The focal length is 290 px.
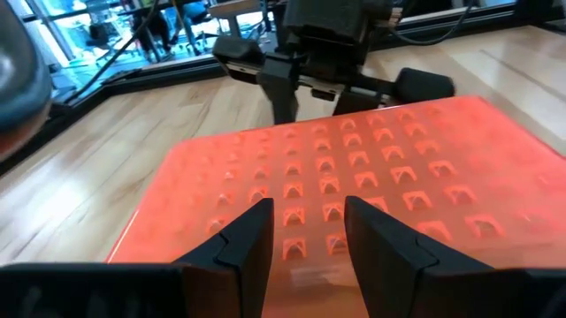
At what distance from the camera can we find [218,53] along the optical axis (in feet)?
0.73

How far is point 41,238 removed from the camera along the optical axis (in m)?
0.26

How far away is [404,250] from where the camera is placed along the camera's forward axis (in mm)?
66

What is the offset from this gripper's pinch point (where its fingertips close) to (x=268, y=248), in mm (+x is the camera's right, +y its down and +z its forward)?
(-15, 8, -21)

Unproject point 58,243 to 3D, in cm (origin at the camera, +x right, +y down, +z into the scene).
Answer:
(-19.9, 7.2, 24.9)

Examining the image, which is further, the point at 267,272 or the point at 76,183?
the point at 76,183

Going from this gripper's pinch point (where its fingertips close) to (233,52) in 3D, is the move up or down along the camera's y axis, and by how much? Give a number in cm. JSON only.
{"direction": "up", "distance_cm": 10.4}

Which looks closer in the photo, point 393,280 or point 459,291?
point 459,291

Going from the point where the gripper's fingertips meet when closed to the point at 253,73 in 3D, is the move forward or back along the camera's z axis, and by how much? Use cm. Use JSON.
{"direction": "forward", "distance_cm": 12.7}

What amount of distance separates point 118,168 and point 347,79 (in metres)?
0.28

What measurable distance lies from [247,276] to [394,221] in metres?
0.04

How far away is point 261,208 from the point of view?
0.307 feet

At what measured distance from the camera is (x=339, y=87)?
0.21m

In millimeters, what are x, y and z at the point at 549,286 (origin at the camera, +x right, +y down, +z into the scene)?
(33, 15, 35)

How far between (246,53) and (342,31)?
7.5cm

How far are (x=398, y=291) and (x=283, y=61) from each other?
180 mm

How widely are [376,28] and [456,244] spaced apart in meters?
0.15

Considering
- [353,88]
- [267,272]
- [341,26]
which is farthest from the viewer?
[353,88]

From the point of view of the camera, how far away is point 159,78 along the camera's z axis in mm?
542

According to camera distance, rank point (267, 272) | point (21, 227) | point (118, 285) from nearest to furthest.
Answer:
point (118, 285)
point (267, 272)
point (21, 227)

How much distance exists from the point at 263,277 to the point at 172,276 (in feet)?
0.17

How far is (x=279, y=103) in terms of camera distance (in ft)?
0.73

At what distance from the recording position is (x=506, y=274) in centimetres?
3.8

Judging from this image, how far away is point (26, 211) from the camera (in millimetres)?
300

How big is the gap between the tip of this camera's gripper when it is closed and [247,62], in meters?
0.16

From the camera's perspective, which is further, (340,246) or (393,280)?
(340,246)

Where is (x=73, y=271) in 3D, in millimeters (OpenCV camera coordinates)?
(-26, 13, 35)
